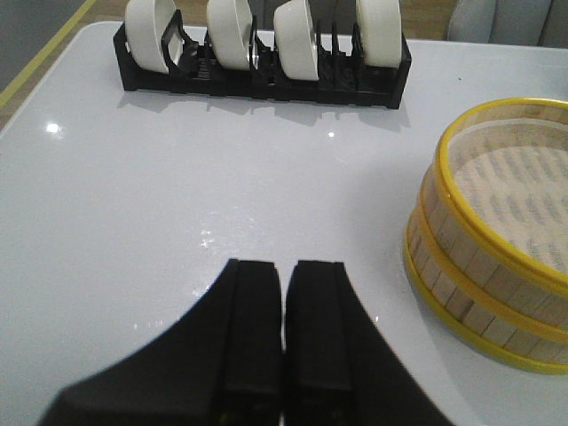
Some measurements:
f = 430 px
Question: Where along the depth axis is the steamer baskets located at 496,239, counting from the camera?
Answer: About 30 centimeters

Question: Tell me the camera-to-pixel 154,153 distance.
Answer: About 55 centimeters

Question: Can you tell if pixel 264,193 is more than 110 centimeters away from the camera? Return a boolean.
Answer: False

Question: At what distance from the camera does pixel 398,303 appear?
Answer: About 41 centimeters

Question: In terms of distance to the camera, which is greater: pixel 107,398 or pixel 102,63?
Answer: Pixel 102,63

